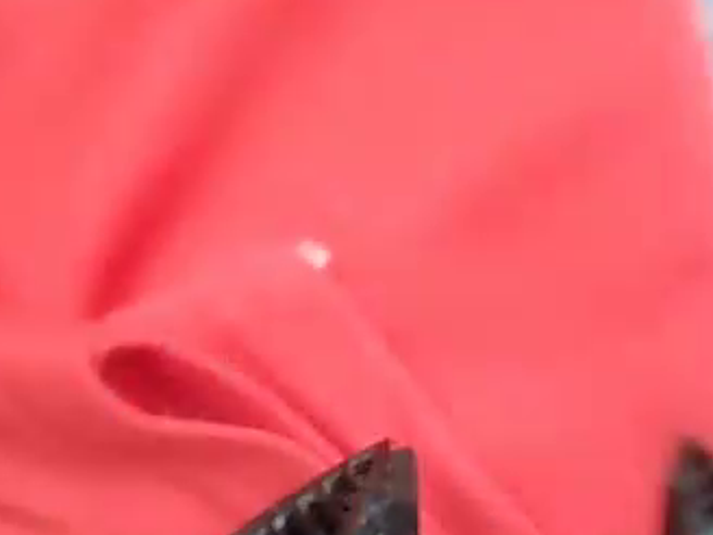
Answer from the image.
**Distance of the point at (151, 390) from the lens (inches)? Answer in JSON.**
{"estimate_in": 5.8}

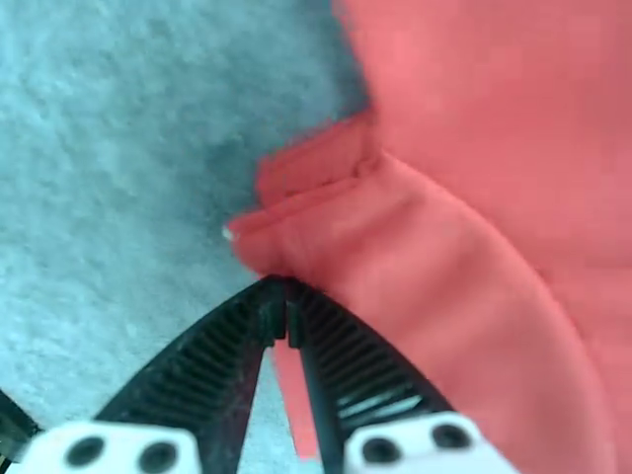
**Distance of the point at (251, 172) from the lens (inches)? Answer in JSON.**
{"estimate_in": 4.1}

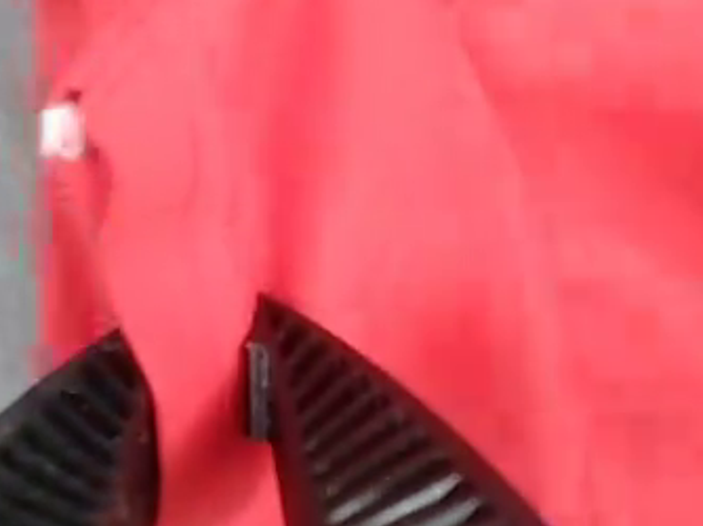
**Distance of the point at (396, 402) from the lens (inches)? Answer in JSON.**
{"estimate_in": 4.3}

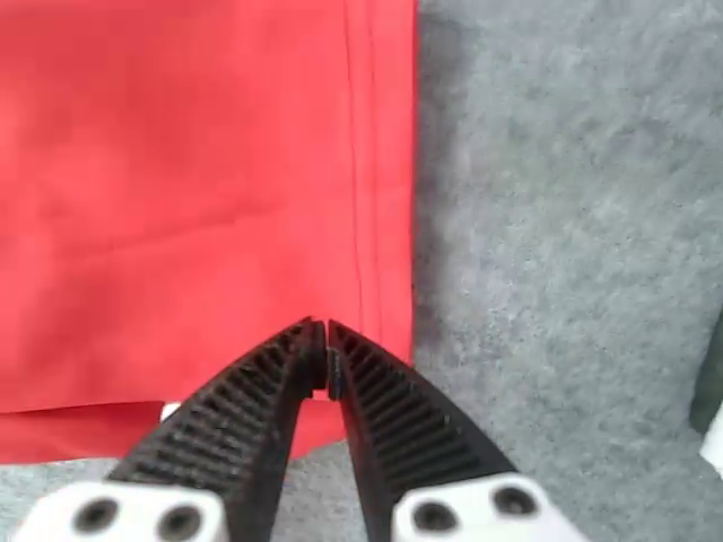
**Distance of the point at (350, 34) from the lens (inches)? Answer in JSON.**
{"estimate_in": 6.1}

